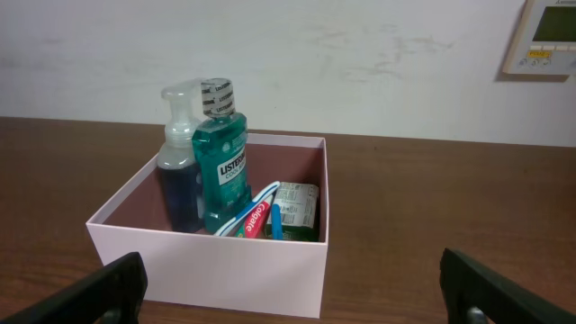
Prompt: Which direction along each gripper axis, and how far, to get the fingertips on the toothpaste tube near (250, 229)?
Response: 4.1 centimeters left, 13.8 centimeters down, 19.9 centimeters forward

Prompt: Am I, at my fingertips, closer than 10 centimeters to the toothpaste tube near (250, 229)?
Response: no

